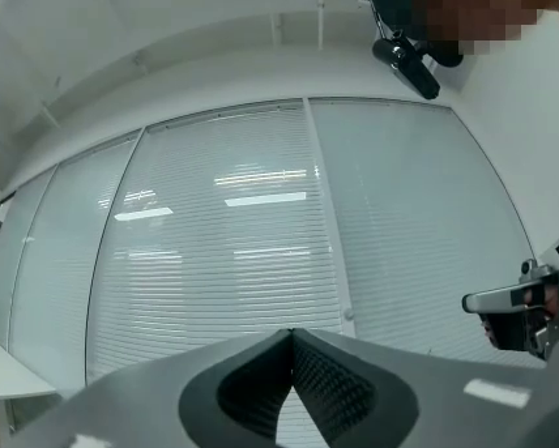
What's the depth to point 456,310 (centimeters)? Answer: 52.8 cm
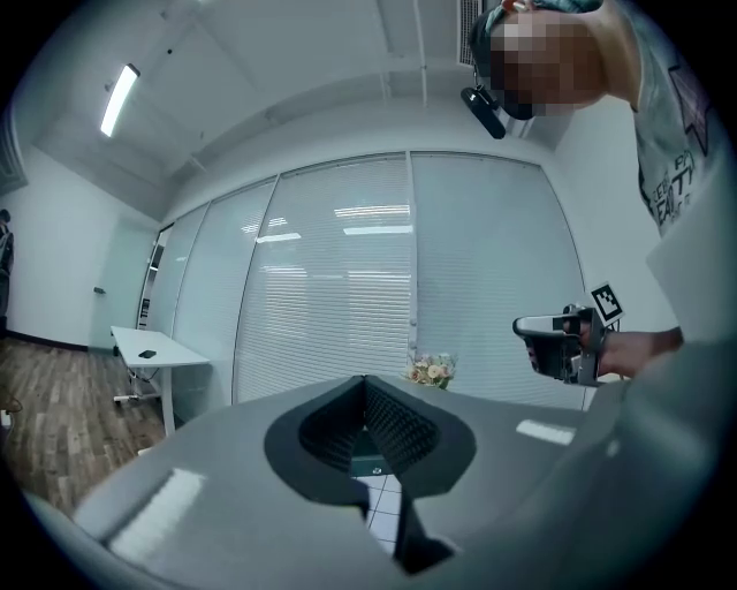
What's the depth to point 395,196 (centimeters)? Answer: 100.6 cm
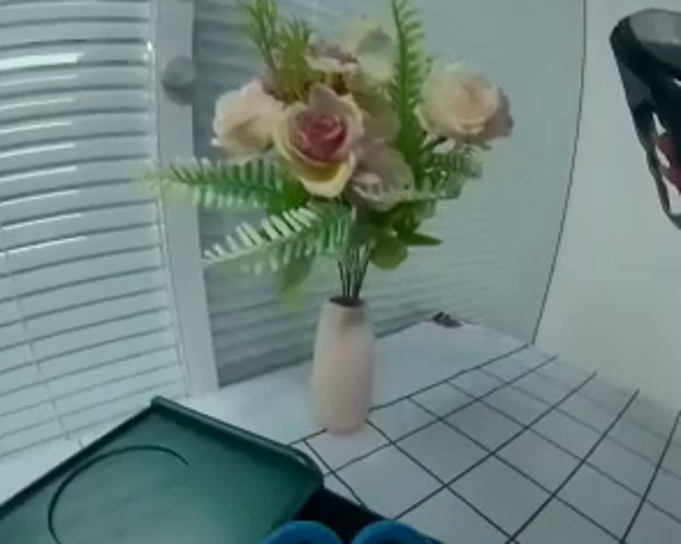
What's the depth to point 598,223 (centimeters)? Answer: 94.8 cm
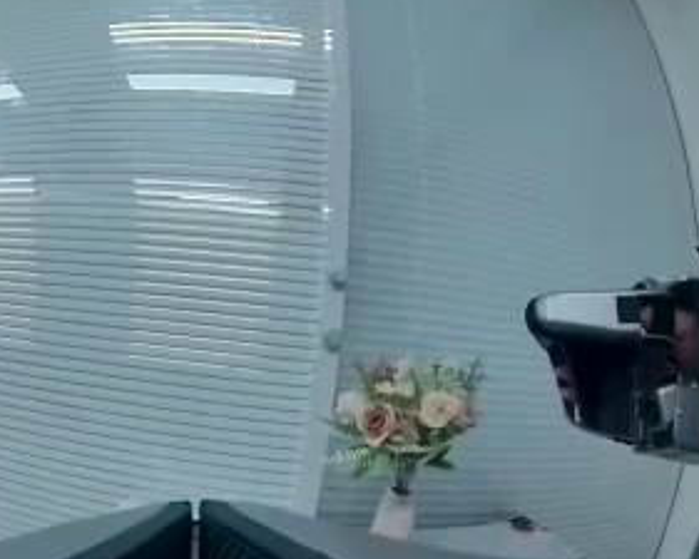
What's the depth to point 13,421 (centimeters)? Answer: 47.0 cm
